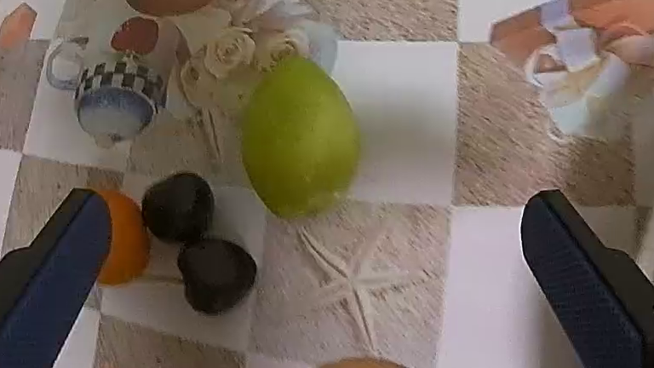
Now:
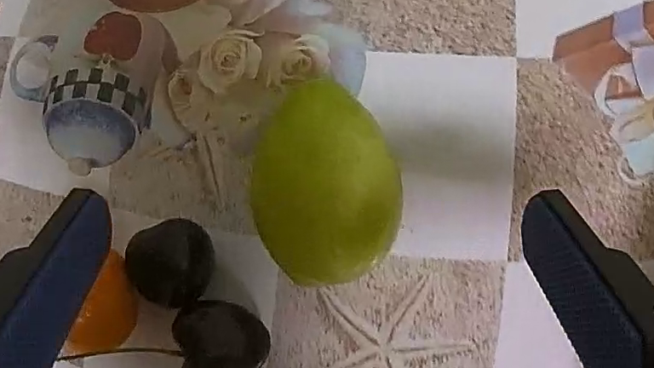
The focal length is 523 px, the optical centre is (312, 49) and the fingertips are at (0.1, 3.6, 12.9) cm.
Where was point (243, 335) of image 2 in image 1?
[235, 264]
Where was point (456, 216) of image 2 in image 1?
[410, 169]
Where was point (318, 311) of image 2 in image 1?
[297, 249]
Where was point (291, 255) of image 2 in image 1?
[276, 202]
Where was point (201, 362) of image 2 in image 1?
[199, 289]
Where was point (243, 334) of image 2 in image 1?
[234, 263]
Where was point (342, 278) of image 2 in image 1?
[317, 220]
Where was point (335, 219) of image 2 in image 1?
[311, 174]
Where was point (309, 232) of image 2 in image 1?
[290, 185]
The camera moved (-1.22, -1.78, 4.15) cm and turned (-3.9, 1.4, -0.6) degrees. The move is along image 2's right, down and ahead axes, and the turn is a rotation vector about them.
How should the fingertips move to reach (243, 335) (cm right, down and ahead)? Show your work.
In image 1: (235, 264)
Lens distortion: too large to triangulate
Depth by eye ~ 12.7 cm
Right of the camera ~ -1.9 cm
Down from the camera ~ 7.8 cm
Offset = (right, down, depth) - fingertips = (-1.9, 7.8, 12.7) - (0.1, 3.6, 12.9) = (-2.0, 4.2, -0.2) cm
If I closed now, would that point be between the fingertips? no
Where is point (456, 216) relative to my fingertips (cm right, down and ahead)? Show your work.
In image 1: (410, 169)
Lens distortion: too large to triangulate
Depth by eye ~ 14.1 cm
Right of the camera ~ 4.1 cm
Down from the camera ~ 4.8 cm
Offset = (right, down, depth) - fingertips = (4.1, 4.8, 14.1) - (0.1, 3.6, 12.9) = (4.0, 1.2, 1.2) cm
If I closed now, would that point be between the fingertips? maybe
